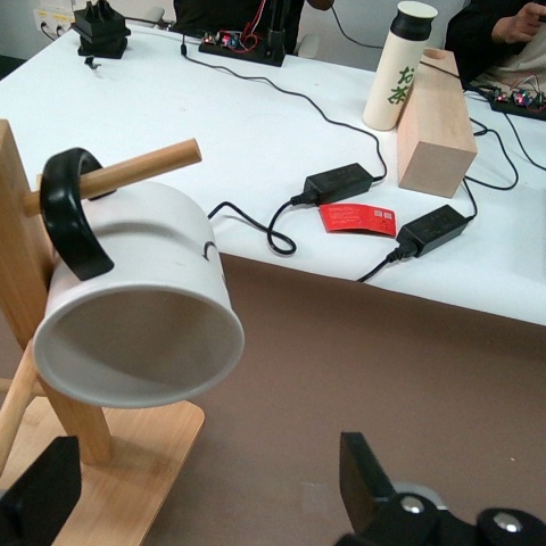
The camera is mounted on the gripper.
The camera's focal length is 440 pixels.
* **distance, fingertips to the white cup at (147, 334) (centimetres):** 10.0
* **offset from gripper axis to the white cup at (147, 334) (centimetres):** left 4.2, then up 2.2
